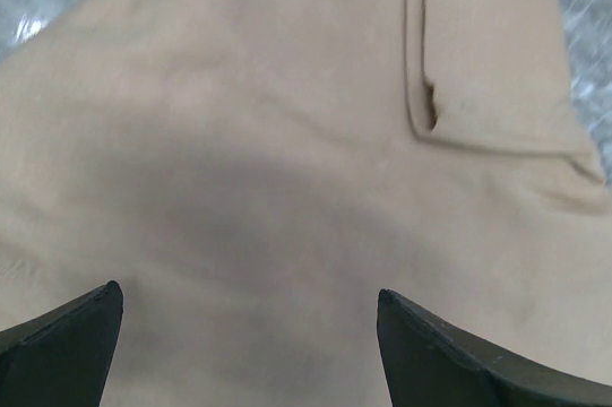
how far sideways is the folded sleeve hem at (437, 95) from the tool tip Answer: right: 7.5 centimeters
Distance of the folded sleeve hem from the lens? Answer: 18.0 centimeters
